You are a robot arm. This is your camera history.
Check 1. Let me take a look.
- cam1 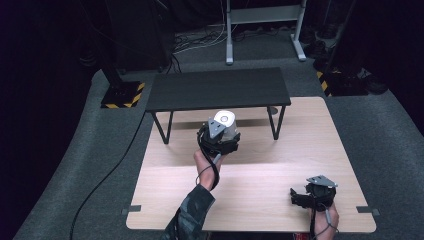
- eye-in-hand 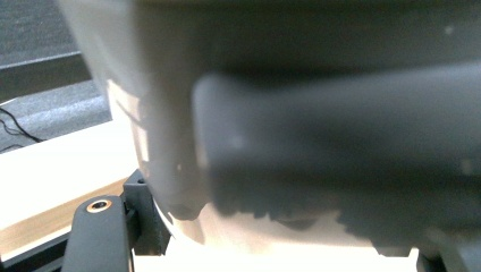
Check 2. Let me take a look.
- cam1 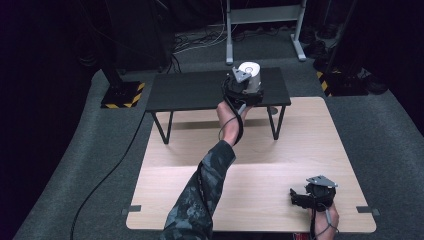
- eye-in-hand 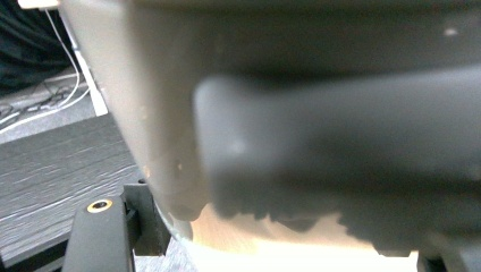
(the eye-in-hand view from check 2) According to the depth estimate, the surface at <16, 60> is 164.7 cm from the camera.
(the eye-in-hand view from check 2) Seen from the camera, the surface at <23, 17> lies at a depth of 157.1 cm.
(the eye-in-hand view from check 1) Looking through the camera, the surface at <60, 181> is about 32.6 cm away.
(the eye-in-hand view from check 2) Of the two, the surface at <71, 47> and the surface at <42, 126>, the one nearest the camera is the surface at <42, 126>.
